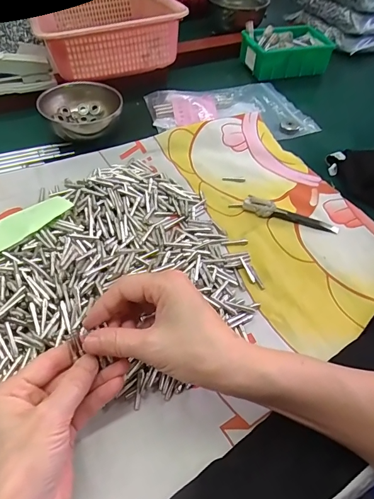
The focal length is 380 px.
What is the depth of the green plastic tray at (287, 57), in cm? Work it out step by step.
Opposite edges: (239, 56), (334, 47)
True size ≈ 17.5 cm
Apparent size = √((334 - 239)² + (56 - 47)²) = 95 px
Distance = focal length · true size / apparent size = 380 · 17.5 / 95 = 70.0 cm
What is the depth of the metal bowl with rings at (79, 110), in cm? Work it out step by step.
Opposite edges: (36, 105), (123, 105)
True size ≈ 11.8 cm
Apparent size = 123 - 36 = 87 px
Distance = focal length · true size / apparent size = 380 · 11.8 / 87 = 51.5 cm
